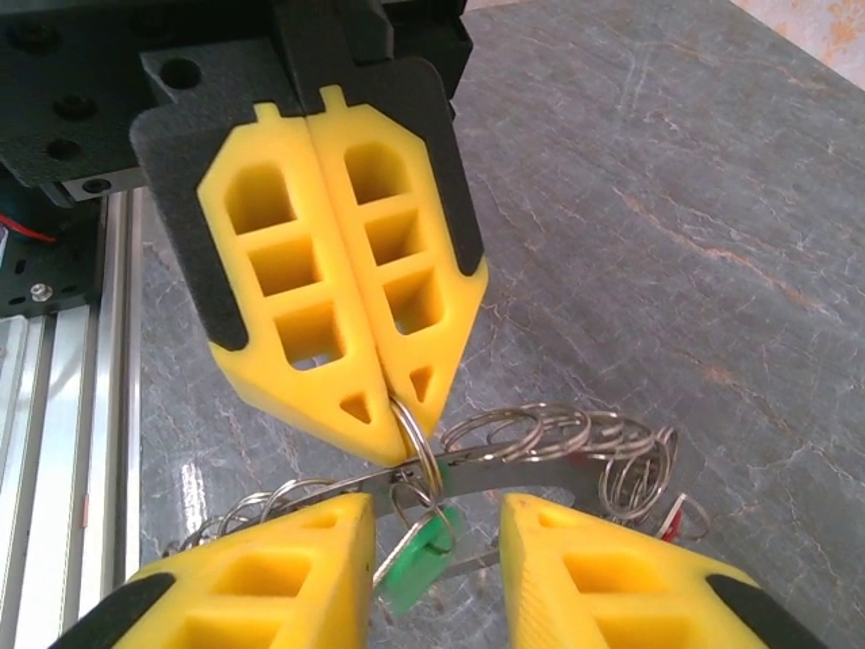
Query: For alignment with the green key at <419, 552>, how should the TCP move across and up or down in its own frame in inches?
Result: left 0.2 inches, then down 0.8 inches
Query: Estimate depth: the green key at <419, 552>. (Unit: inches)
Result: 4.4 inches
